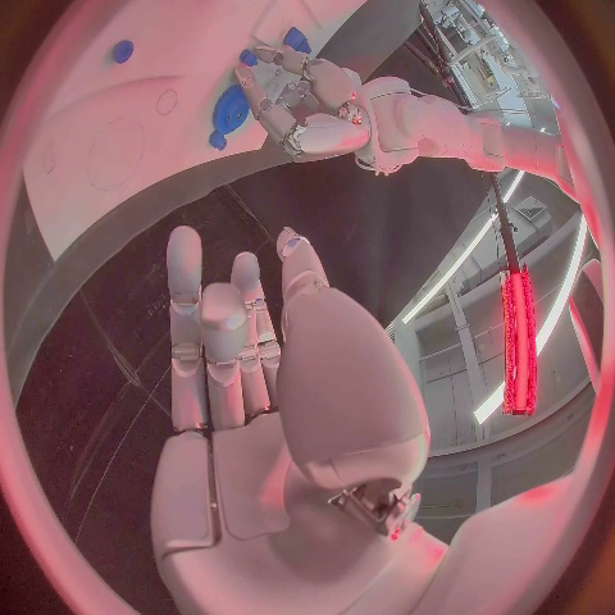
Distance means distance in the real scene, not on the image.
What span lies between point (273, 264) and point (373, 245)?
22.56 inches

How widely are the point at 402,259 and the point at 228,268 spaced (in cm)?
96.5

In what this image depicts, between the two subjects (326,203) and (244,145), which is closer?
(244,145)

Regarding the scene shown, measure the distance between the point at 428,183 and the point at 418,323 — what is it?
258.7 centimetres

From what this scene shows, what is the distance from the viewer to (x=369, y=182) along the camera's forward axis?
0.75 metres

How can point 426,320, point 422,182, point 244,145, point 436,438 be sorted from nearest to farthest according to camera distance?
point 244,145 → point 422,182 → point 436,438 → point 426,320

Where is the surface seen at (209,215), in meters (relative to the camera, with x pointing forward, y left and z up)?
(0.767, 0.469, 0.374)

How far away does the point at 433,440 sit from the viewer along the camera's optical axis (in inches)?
62.88

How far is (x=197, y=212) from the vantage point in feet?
2.40

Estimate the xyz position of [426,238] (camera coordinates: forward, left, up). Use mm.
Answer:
(826, -725, 319)

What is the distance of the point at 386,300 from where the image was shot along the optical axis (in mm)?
1074

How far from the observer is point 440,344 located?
231.0cm

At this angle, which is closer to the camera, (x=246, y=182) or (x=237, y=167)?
(x=237, y=167)

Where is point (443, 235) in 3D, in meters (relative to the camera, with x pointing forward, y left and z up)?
(0.784, -0.840, 0.342)

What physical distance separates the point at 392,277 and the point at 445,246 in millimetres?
381

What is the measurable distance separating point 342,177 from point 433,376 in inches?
104.81

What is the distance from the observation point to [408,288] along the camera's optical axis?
3.307 feet

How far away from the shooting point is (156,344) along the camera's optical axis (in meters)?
0.53

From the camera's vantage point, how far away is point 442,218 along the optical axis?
29.12 inches

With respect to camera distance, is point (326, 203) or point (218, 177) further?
point (326, 203)

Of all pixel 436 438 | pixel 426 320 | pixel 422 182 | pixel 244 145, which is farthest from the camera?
pixel 426 320

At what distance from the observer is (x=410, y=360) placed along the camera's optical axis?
6.899 ft

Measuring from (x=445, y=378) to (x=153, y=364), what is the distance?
313.9 cm
